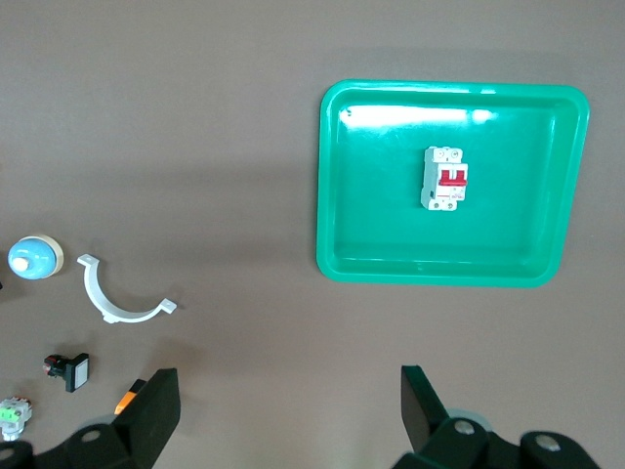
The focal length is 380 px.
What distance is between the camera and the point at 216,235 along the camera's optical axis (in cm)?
54.1

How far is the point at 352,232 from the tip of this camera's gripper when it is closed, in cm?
38.2

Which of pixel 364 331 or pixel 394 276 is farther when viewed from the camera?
pixel 364 331

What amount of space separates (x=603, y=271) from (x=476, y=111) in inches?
11.81

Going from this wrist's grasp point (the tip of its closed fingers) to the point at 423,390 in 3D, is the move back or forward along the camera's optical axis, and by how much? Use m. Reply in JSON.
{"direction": "back", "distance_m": 0.037}

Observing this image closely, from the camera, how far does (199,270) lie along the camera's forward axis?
555mm

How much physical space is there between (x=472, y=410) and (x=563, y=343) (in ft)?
0.58

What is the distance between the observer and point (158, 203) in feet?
1.74

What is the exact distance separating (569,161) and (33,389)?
2.857 feet

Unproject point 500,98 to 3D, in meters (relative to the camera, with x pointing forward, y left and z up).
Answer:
(0.470, -0.233, 0.173)

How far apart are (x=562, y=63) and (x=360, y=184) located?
29.3 cm

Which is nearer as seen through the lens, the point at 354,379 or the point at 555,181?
the point at 555,181

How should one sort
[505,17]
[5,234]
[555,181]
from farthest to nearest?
[5,234] → [555,181] → [505,17]

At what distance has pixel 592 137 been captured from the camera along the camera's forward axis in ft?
1.62

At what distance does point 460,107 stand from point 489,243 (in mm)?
192

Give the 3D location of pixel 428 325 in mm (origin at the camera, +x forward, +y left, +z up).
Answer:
(569, -171, -135)

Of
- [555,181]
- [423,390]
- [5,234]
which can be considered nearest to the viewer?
[423,390]

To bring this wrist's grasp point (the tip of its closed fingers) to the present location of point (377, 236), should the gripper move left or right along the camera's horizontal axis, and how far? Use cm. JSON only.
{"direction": "right", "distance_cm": 9.9}

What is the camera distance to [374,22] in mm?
466

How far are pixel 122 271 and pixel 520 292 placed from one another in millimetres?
590

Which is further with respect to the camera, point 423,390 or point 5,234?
point 5,234

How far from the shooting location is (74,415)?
62.7 centimetres

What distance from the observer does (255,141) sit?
19.93 inches

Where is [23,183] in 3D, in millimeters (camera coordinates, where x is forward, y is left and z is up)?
(528, 410, 75)

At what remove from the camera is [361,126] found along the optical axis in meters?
0.50

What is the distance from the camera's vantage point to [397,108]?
19.34 inches

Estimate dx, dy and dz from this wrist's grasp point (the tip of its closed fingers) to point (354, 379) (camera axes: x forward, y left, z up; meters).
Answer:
(0.432, -0.073, -0.167)
